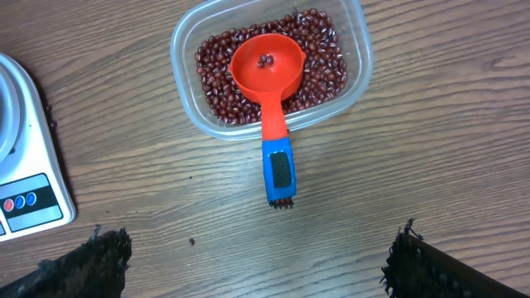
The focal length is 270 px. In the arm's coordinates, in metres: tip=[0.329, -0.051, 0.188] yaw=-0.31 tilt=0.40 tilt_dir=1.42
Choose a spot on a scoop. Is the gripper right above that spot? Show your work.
Scoop: pixel (267, 84)
Spot straight below the gripper: (272, 191)
Offset right in the image ≈ -0.008 m
Offset up in the image ≈ 0.090 m
Image right, in the arm's axes = (cos(yaw), sin(yaw)) = (cos(-0.31), sin(-0.31)) = (0.952, -0.305)
Image up, in the arm's axes = (-sin(yaw), cos(yaw)) = (0.305, 0.952)
Move = offset right × image right + offset up × image up = -0.008 × (0.952, -0.305) + 0.090 × (0.305, 0.952) = (0.020, 0.088) m
New position = tip + move = (0.329, -0.051) + (0.020, 0.088) = (0.349, 0.037) m
Distance to move = √(0.020² + 0.088²) = 0.090 m
Lined up (within 0.02 m)? 0.090 ≥ 0.02, so no
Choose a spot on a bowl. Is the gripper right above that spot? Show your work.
Bowl: pixel (218, 16)
Spot straight below the gripper: (272, 191)
Offset right in the image ≈ -0.050 m
Offset up in the image ≈ 0.142 m
Image right, in the arm's axes = (cos(yaw), sin(yaw)) = (cos(-0.31), sin(-0.31)) = (0.952, -0.305)
Image up, in the arm's axes = (-sin(yaw), cos(yaw)) = (0.305, 0.952)
Move = offset right × image right + offset up × image up = -0.050 × (0.952, -0.305) + 0.142 × (0.305, 0.952) = (-0.004, 0.150) m
New position = tip + move = (0.329, -0.051) + (-0.004, 0.150) = (0.325, 0.099) m
Distance to move = √((-0.004)² + 0.150²) = 0.150 m
Lined up (within 0.02 m)? 0.150 ≥ 0.02, so no
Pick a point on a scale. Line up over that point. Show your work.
Scale: pixel (37, 209)
Spot straight below the gripper: (272, 191)
Offset right in the image ≈ -0.266 m
Offset up in the image ≈ -0.044 m
Image right, in the arm's axes = (cos(yaw), sin(yaw)) = (cos(-0.31), sin(-0.31)) = (0.952, -0.305)
Image up, in the arm's axes = (-sin(yaw), cos(yaw)) = (0.305, 0.952)
Move = offset right × image right + offset up × image up = -0.266 × (0.952, -0.305) + (-0.044) × (0.305, 0.952) = (-0.267, 0.039) m
New position = tip + move = (0.329, -0.051) + (-0.267, 0.039) = (0.062, -0.012) m
Distance to move = √((-0.267)² + 0.039²) = 0.270 m
Lined up to begin with (within 0.02 m)? 0.270 ≥ 0.02, so no
